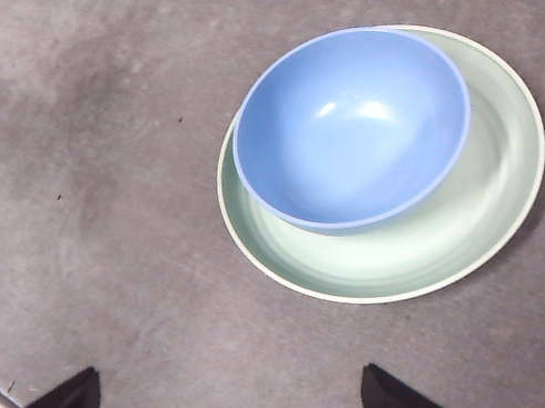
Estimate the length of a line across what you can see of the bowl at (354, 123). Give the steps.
Actual size ~ 13.6 cm
Edges: (243, 182), (459, 74)
Size in pixels = sqrt((459 - 243)**2 + (182 - 74)**2) = 241 px
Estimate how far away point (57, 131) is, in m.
0.45
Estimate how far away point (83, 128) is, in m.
0.44
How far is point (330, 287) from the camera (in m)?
0.31
